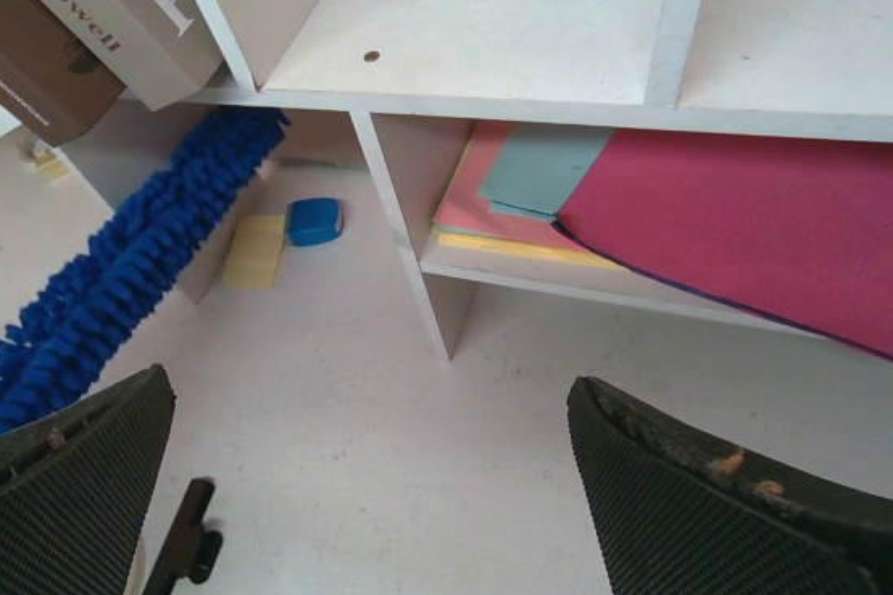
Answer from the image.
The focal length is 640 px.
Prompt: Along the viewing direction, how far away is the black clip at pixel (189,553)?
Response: The camera is 44.2 centimeters from the black clip at pixel (189,553).

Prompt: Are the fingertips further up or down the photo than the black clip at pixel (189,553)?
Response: The fingertips are further up in the photo.

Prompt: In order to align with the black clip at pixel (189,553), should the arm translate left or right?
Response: The answer is left.

